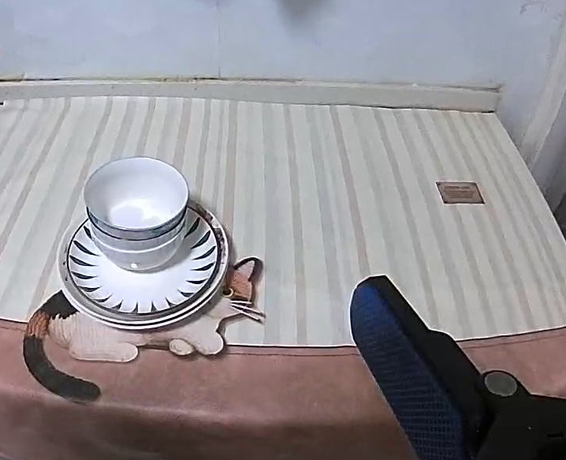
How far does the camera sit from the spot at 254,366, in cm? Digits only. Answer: 52.1
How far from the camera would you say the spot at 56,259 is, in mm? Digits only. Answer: 575
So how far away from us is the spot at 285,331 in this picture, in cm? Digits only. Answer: 55.5
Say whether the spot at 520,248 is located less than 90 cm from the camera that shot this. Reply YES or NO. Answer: YES
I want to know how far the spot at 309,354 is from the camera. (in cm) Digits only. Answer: 53.6
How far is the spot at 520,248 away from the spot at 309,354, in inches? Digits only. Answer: 14.3
